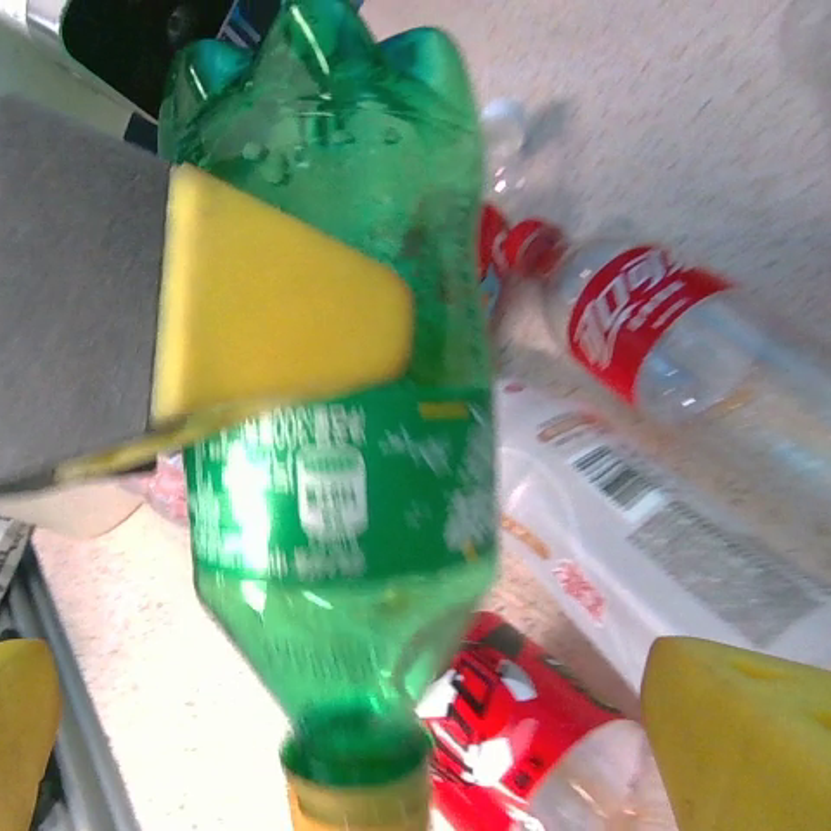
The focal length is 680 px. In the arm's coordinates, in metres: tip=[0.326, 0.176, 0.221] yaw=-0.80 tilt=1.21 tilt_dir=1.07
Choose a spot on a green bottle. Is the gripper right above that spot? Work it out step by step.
Green bottle: pixel (341, 515)
Spot straight below the gripper: (734, 820)
Offset right in the picture: about 0.003 m
Offset up in the picture: about 0.022 m
Picture right, in the arm's axes = (cos(yaw), sin(yaw)) = (cos(-0.80), sin(-0.80)) = (0.697, -0.717)
Picture up, in the arm's axes = (-sin(yaw), cos(yaw)) = (0.717, 0.697)
Move = offset right * picture right + offset up * picture up = 0.003 * (0.697, -0.717) + 0.022 * (0.717, 0.697) = (0.018, 0.013) m
Goal = tip + move = (0.326, 0.176) + (0.018, 0.013) = (0.344, 0.189) m
Length of the move = sqrt(0.018^2 + 0.013^2) = 0.022 m
Lined up (within 0.02 m)? 0.022 >= 0.02, so no
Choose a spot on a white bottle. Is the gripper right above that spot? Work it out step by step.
White bottle: pixel (641, 561)
Spot straight below the gripper: (734, 820)
Offset right in the picture: about 0.009 m (measured parallel to the ground, though from here the point appears left of the landing spot)
Offset up in the picture: about 0.067 m
Picture right, in the arm's axes = (cos(yaw), sin(yaw)) = (cos(-0.80), sin(-0.80)) = (0.697, -0.717)
Picture up, in the arm's axes = (-sin(yaw), cos(yaw)) = (0.717, 0.697)
Move = offset right * picture right + offset up * picture up = 0.009 * (0.697, -0.717) + 0.067 * (0.717, 0.697) = (0.054, 0.040) m
Goal = tip + move = (0.326, 0.176) + (0.054, 0.040) = (0.380, 0.216) m
Length of the move = sqrt(0.054^2 + 0.040^2) = 0.067 m
Lined up (within 0.02 m)? 0.067 >= 0.02, so no
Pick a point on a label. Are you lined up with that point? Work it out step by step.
Label: pixel (641, 289)
Spot straight below the gripper: (734, 820)
Offset right in the picture: about 0.038 m (measured parallel to the ground, though from here the point appears left of the landing spot)
Offset up in the picture: about 0.174 m
Picture right, in the arm's axes = (cos(yaw), sin(yaw)) = (cos(-0.80), sin(-0.80)) = (0.697, -0.717)
Picture up, in the arm's axes = (-sin(yaw), cos(yaw)) = (0.717, 0.697)
Move = offset right * picture right + offset up * picture up = 0.038 * (0.697, -0.717) + 0.174 * (0.717, 0.697) = (0.151, 0.094) m
Goal = tip + move = (0.326, 0.176) + (0.151, 0.094) = (0.477, 0.270) m
Length of the move = sqrt(0.151^2 + 0.094^2) = 0.178 m
Lined up (within 0.02 m)? 0.178 >= 0.02, so no
